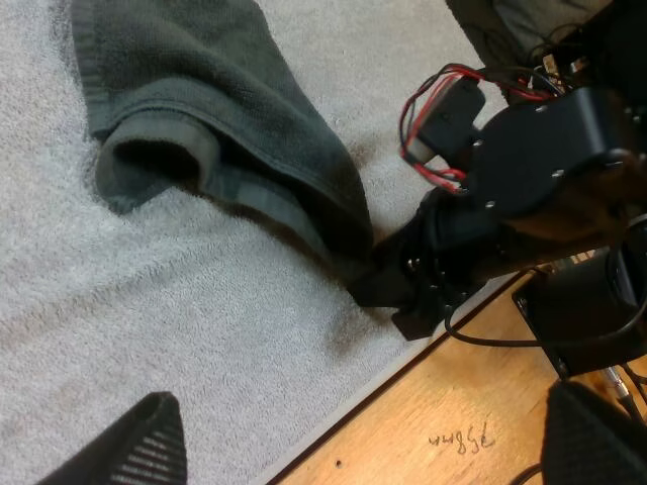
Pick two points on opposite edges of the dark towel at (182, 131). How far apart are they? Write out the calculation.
True size ≈ 16.3 cm
Endpoints: (91, 131), (332, 131)
Size in the image = 332 - 91 = 241 px
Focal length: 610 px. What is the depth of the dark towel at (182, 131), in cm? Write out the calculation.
Distance = focal length × true size / size in the image = 610 × 16.3 / 241 = 41.3 cm
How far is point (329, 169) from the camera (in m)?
0.43
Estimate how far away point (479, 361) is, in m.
0.52
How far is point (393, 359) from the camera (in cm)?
47.0
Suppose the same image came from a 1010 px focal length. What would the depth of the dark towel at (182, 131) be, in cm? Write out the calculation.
Distance = focal length × true size / size in the image = 1010 × 16.3 / 241 = 68.3 cm
